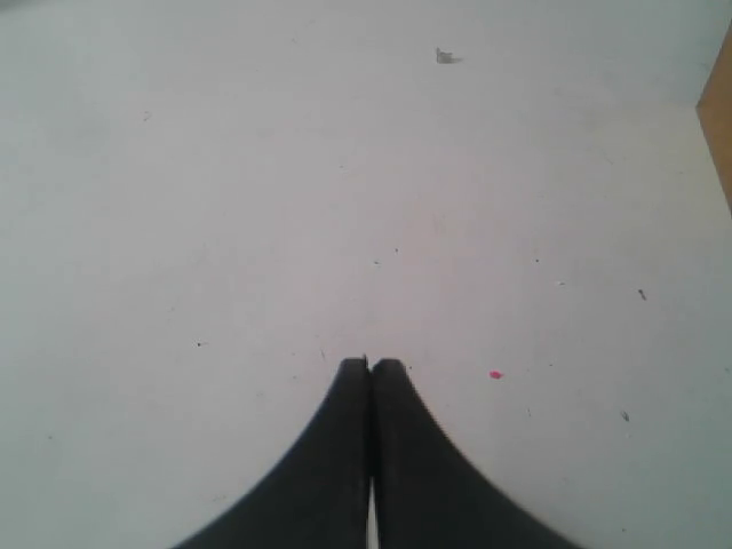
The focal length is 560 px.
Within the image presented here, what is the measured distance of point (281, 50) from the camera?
1.765 ft

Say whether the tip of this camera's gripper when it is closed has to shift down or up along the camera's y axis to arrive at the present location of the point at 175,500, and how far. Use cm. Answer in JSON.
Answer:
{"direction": "down", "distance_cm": 6.9}

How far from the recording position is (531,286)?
0.301 metres

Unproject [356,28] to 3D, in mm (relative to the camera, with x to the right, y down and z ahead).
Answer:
(-7, -221, 566)

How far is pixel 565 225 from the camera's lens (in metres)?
0.334

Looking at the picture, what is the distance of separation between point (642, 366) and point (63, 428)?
0.866 feet

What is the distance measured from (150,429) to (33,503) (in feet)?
0.166

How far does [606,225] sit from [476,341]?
0.390ft

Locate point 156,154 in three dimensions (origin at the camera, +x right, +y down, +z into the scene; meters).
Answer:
(-0.153, -0.069, 0.417)

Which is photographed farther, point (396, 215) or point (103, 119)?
point (103, 119)

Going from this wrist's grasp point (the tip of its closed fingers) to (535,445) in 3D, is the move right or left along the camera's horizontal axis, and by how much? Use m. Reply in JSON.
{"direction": "right", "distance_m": 0.070}

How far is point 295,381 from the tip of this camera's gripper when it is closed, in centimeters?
15.3

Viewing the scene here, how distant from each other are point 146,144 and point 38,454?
0.814ft

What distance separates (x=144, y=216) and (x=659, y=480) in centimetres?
31.3

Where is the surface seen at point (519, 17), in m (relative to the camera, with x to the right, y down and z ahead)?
(0.154, -0.228, 0.559)

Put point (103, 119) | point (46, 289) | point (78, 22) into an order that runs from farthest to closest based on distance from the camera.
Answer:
point (78, 22)
point (103, 119)
point (46, 289)

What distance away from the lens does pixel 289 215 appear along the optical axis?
35.6cm

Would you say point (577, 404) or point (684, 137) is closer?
point (577, 404)

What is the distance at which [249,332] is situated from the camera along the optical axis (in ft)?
0.948

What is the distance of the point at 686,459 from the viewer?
228 millimetres

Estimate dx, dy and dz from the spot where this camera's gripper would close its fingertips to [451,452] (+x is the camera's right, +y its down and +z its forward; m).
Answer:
(0.011, -0.003, -0.038)

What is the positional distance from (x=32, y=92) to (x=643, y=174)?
500mm

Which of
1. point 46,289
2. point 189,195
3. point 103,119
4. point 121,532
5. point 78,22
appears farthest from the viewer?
point 78,22

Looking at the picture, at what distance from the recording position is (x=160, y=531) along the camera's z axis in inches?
8.68

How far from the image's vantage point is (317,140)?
42.0 centimetres

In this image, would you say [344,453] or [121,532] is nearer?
[344,453]

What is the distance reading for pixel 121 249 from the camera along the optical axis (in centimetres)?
34.1
